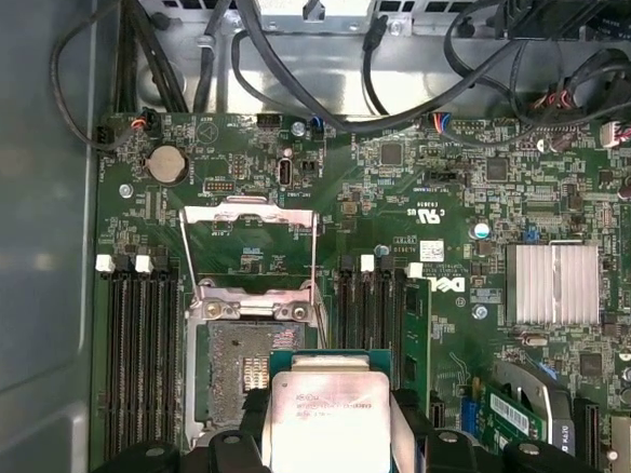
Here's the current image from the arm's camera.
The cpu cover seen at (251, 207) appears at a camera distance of 23.3 cm.
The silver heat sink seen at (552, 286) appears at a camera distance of 22.2 cm.
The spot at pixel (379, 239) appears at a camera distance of 23.5 cm.
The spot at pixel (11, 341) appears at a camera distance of 17.1 cm.
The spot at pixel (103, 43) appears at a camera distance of 23.8 cm.
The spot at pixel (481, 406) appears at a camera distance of 21.3 cm.
